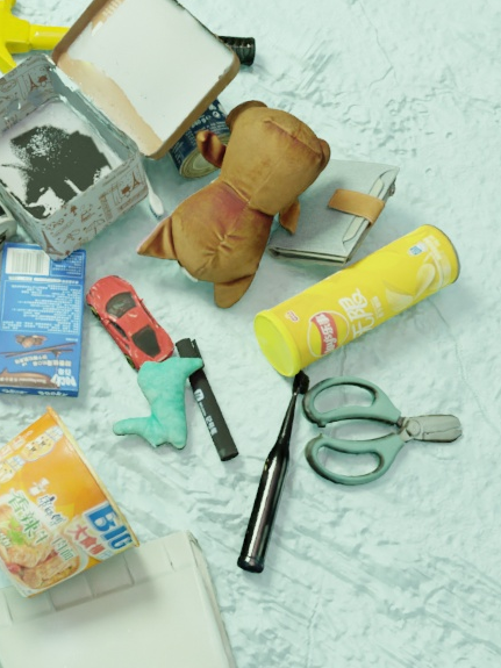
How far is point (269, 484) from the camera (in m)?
1.03
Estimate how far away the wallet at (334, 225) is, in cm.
111.1
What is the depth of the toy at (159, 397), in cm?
104.2
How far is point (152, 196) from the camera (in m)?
1.12
